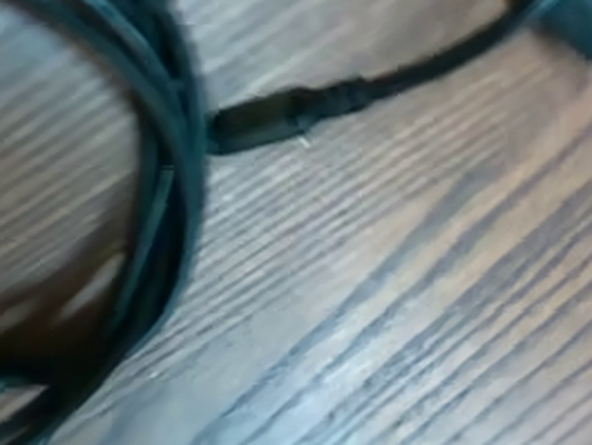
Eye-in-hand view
(1) Guess how far the spot at pixel column 106, row 390 is from the lens. I need it in cm. Number only.
Solution: 17.8
(2) Find the depth of the spot at pixel column 528, row 213. I need it in cm. Number only.
Solution: 20.4
(3) Does the spot at pixel column 79, row 276 sit beyond the 40 cm mark from the camera? Reply YES or NO.
Solution: NO
